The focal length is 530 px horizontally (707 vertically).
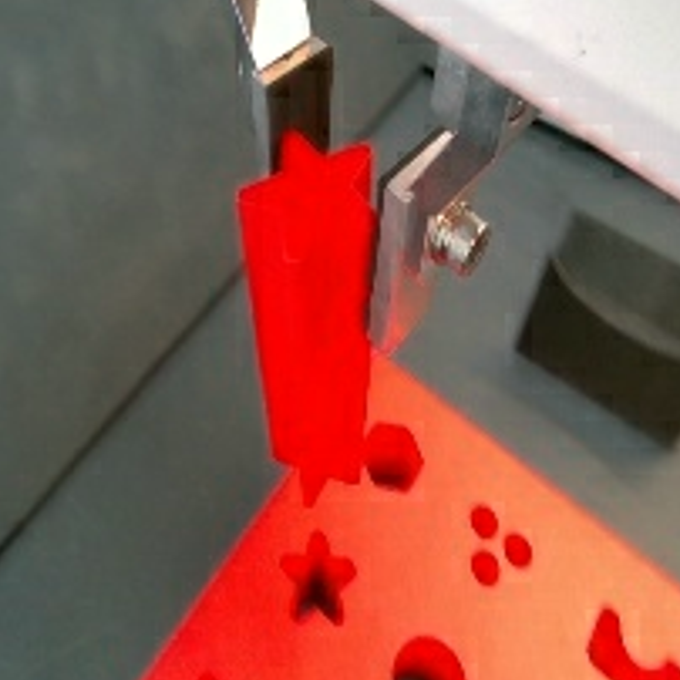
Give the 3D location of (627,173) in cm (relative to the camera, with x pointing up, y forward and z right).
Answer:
(12.2, 53.8, 28.2)

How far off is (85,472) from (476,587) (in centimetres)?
25.5

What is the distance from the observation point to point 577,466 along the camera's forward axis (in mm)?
371

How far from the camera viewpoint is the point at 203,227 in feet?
1.364

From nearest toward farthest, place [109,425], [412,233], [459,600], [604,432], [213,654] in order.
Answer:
[412,233], [213,654], [459,600], [109,425], [604,432]

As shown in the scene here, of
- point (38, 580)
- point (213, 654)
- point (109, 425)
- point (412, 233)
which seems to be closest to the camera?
point (412, 233)

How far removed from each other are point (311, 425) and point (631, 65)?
115mm

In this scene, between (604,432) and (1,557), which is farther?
(604,432)

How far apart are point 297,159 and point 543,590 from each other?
22.4 cm

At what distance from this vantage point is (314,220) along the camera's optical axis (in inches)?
4.92

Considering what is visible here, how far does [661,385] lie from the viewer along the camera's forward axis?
1.184ft

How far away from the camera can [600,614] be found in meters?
0.276

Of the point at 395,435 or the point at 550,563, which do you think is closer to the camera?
the point at 550,563

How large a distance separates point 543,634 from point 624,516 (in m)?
0.127

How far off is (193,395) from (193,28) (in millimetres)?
220

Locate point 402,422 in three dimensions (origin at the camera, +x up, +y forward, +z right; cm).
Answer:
(-3.7, 31.9, 3.7)

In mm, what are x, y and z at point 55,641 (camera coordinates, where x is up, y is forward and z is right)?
(-132, 290, -166)

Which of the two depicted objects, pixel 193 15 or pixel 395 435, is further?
pixel 193 15

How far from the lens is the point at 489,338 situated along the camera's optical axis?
42.4cm

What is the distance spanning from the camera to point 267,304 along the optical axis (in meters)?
0.138

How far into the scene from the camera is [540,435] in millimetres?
381

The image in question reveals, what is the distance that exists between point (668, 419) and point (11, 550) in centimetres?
43.9

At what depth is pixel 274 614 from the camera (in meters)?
0.258
